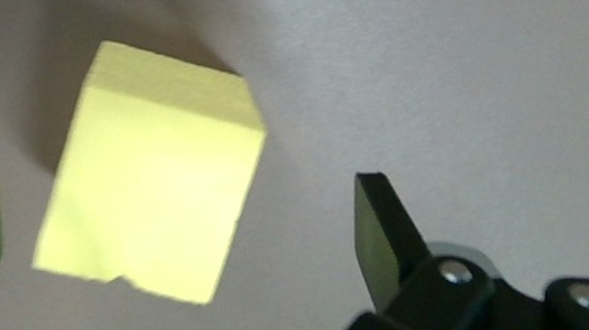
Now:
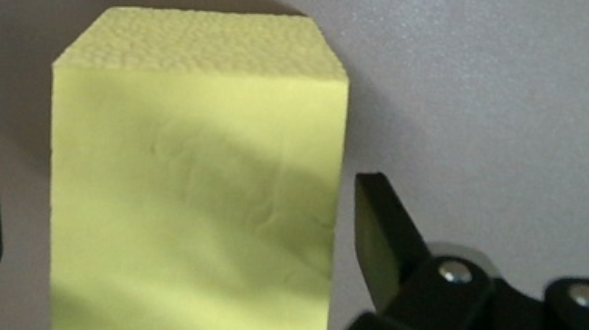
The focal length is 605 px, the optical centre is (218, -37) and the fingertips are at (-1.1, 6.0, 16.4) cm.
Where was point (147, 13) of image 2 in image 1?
[133, 51]
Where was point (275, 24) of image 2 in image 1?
[220, 79]
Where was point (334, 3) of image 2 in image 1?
[260, 68]
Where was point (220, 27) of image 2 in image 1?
[184, 74]
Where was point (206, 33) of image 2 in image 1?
[176, 78]
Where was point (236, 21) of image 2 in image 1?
[193, 70]
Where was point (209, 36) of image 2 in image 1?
[178, 81]
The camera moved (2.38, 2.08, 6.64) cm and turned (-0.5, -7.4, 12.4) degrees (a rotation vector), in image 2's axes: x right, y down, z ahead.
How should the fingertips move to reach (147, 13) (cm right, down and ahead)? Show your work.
In image 1: (133, 51)
Lens distortion: small
Corrected for the turn = (133, 51) rotated by (0.5, 7.4, -12.4) degrees = (231, 53)
Disparity in x = 231 - 147 = 84 px
Pixels from centre = 231 - 218 = 13 px
Depth = (focal length * move right - pixels from centre * move ahead) / disparity = (605 * 2.38 - 13 * 6.64) / 84 = (1439.9 - 86.32) / 84 = 1353.58 / 84 = 16.1 cm
Right of the camera = (x - centre x) * depth / focal length = (147 - 218) * 16.1 / 605 = -1.9 cm
Down from the camera = (y - centre y) * depth / focal length = (13 - (-37)) * 16.1 / 605 = 1.3 cm
From the fingertips = (right, down, depth) - fingertips = (-1.9, 1.3, 16.1) - (-1.1, 6.0, 16.4) = (-0.8, -4.7, -0.3) cm
Is that point where the fingertips would close? no
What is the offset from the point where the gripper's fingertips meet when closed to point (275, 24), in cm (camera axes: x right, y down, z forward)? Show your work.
In image 1: (220, 79)
Lens distortion: small
Corrected for the turn = (220, 79) rotated by (0.5, 7.4, -12.4) degrees = (323, 63)
Disparity in x = 323 - 275 = 48 px
Pixels from centre = 323 - 218 = 105 px
Depth = (focal length * move right - pixels from centre * move ahead) / disparity = (605 * 2.38 - 105 * 6.64) / 48 = (1439.9 - 697.2) / 48 = 742.7 / 48 = 15.5 cm
Right of the camera = (x - centre x) * depth / focal length = (275 - 218) * 15.5 / 605 = 1.5 cm
Down from the camera = (y - centre y) * depth / focal length = (24 - (-37)) * 15.5 / 605 = 1.6 cm
From the fingertips = (right, down, depth) - fingertips = (1.5, 1.6, 15.5) - (-1.1, 6.0, 16.4) = (2.6, -4.4, -0.9) cm
Is that point where the fingertips would close? no
